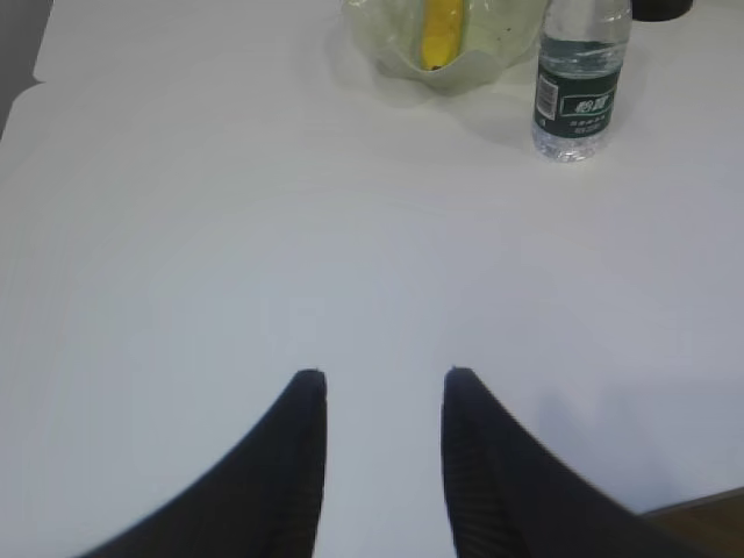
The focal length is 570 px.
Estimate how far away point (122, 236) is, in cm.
49.2
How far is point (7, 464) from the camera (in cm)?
37.7
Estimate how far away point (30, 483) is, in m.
0.368
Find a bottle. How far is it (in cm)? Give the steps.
Location: (577, 83)
Edge pixels: (536, 75), (618, 82)
Size in the image = sqrt((618 - 536)^2 + (82 - 75)^2) = 82 px
Actual size: about 5.9 cm
Depth = focal length * actual size / size in the image = 570 * 5.9 / 82 = 41.0 cm
